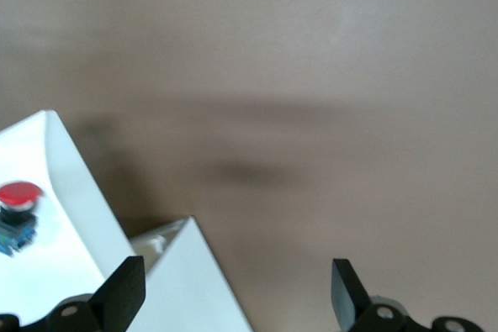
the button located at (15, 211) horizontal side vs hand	left
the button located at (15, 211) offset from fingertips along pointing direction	19.2 centimeters
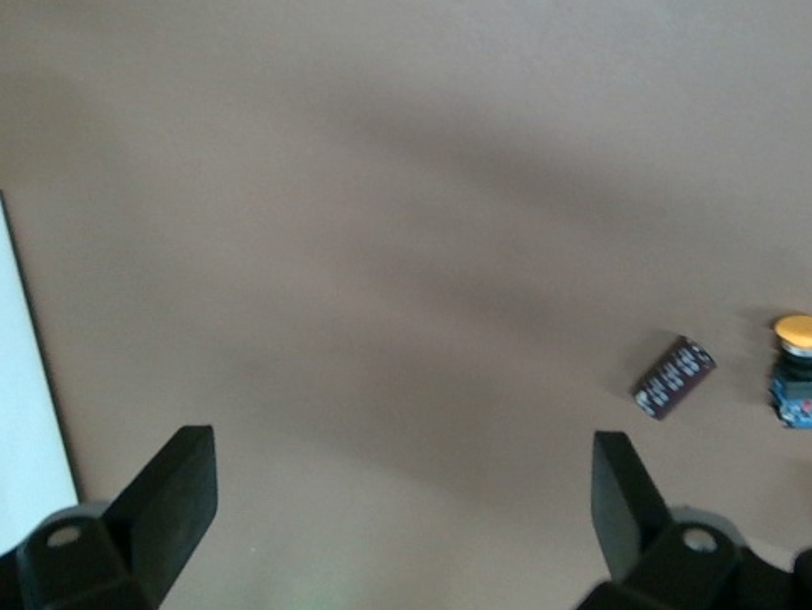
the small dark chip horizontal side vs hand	right
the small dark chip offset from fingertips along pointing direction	31.3 centimeters
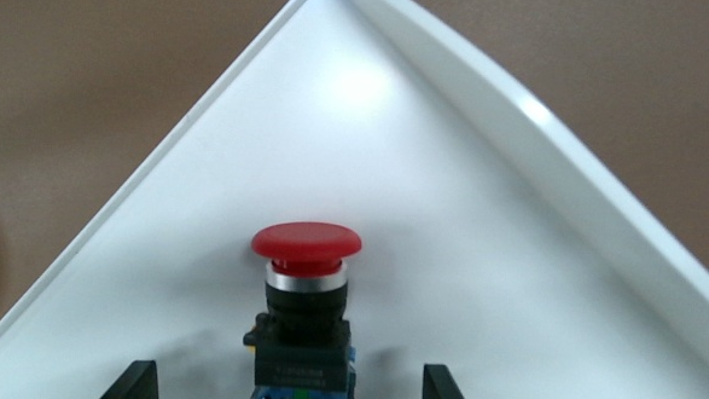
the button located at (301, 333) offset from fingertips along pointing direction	1.3 centimeters
